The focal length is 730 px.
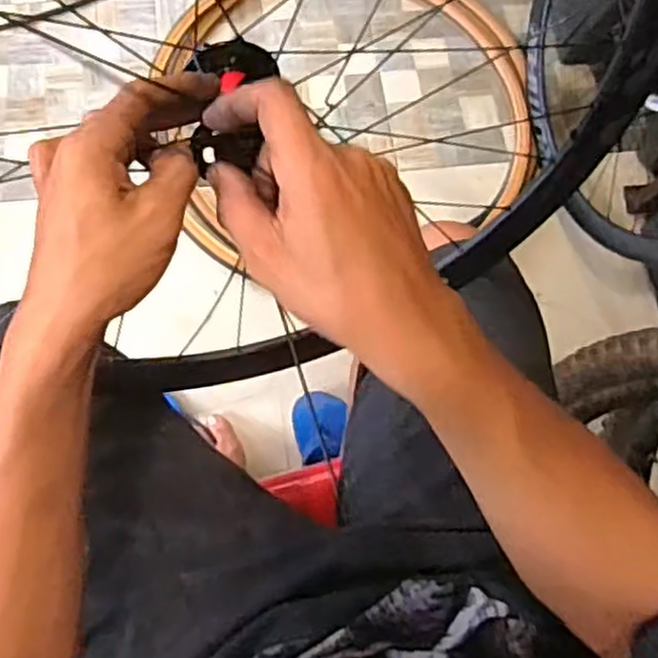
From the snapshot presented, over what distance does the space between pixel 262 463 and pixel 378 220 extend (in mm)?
845

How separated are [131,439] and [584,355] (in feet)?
1.708

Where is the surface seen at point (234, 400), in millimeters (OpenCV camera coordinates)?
(-145, 96, 1127)

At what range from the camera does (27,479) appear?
13.70 inches

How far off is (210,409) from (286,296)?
0.806 m

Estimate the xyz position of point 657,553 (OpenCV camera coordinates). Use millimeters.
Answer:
(158, 104, 394)

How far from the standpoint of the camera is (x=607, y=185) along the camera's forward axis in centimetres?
118.2

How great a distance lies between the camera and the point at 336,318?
1.097 feet

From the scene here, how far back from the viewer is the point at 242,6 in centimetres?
124.9

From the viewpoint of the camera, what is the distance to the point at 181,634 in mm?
559

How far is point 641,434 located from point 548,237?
0.362 m

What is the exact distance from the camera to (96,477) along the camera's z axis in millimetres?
594

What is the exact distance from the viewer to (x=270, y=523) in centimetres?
60.3

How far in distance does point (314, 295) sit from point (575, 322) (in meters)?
1.019

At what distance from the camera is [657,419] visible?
3.252ft

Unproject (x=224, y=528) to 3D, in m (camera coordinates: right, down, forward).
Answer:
(-0.082, 0.145, 0.592)

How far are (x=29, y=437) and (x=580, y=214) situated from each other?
1.000 m

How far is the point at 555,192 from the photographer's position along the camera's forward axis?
1.975ft
